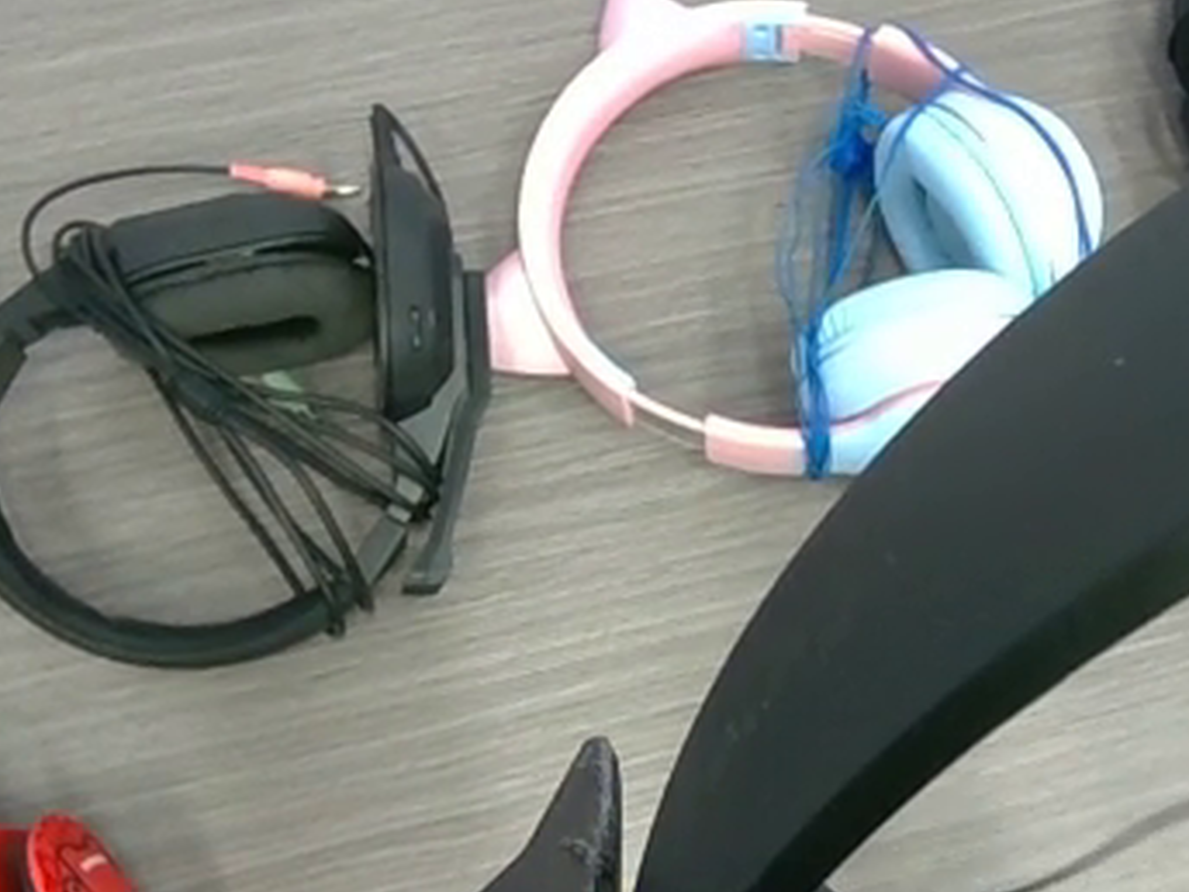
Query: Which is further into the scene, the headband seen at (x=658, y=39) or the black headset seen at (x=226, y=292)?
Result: The headband.
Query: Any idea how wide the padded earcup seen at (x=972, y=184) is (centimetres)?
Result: Approximately 7.9 centimetres.
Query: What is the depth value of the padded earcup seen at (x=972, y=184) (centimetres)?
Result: Approximately 45.4 centimetres.
